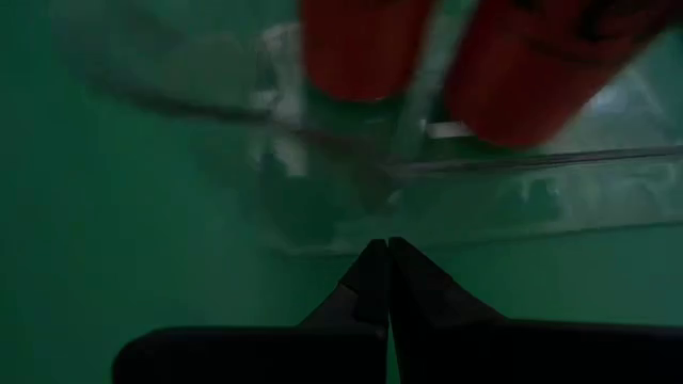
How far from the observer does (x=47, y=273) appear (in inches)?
5.59

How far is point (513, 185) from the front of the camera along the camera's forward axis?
0.173 meters

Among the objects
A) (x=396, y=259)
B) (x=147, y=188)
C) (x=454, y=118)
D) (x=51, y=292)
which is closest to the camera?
(x=396, y=259)

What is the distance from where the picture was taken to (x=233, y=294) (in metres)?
0.142

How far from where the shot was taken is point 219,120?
18.2 cm

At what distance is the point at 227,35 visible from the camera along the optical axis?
8.35 inches

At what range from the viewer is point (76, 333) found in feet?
0.434

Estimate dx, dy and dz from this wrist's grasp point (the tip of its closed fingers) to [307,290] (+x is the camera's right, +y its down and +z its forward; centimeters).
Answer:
(-2.6, 2.1, 3.6)

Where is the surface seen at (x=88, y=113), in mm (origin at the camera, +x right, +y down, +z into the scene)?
(-134, -43, 180)

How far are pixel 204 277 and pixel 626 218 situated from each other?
0.200 m

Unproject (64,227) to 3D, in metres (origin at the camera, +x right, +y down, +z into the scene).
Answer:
(-0.123, 0.014, 0.151)

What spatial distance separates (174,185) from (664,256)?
23.2 cm

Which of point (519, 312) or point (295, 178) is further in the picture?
point (295, 178)

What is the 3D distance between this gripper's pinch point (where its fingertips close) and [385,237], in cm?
4.7

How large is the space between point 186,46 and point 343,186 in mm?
131

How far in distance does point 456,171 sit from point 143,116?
16.3 cm

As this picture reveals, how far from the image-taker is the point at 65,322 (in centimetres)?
13.4

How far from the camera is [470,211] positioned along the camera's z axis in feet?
0.536

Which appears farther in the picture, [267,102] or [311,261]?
[267,102]

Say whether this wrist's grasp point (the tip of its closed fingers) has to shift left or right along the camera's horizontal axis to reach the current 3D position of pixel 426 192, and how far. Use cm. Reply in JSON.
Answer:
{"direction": "right", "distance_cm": 2.8}

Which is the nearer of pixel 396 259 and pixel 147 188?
pixel 396 259

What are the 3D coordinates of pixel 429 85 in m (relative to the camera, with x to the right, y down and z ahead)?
(0.049, -0.063, 0.201)

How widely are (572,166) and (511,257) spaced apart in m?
0.067

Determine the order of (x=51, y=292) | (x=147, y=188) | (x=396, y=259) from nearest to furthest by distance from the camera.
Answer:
(x=396, y=259)
(x=51, y=292)
(x=147, y=188)

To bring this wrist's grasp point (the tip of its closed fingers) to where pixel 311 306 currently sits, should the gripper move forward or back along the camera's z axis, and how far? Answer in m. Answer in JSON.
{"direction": "forward", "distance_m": 0.033}

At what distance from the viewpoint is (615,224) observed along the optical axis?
0.549 feet

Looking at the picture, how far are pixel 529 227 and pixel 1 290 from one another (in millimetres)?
226
